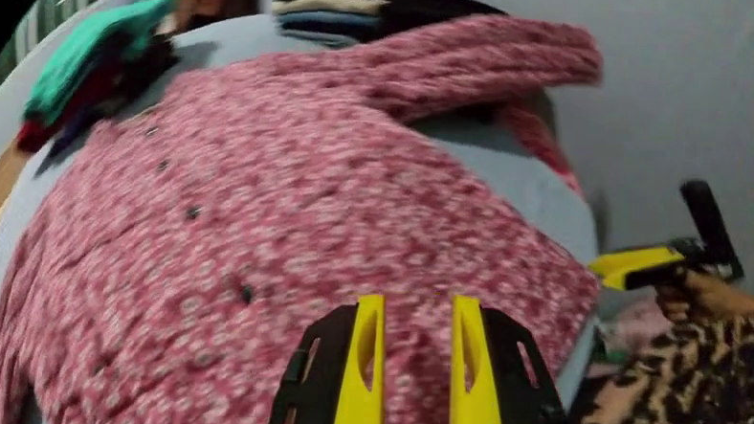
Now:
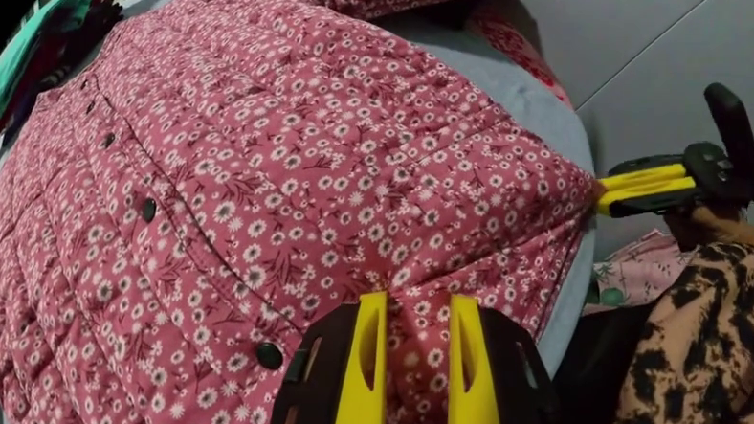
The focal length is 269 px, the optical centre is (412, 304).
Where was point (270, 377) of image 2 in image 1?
out of view
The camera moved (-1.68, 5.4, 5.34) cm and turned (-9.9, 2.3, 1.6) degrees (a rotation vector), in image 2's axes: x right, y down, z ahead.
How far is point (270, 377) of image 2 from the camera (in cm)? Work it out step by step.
In image 1: out of view, so can't triangulate
Depth by eye: about 12.7 cm
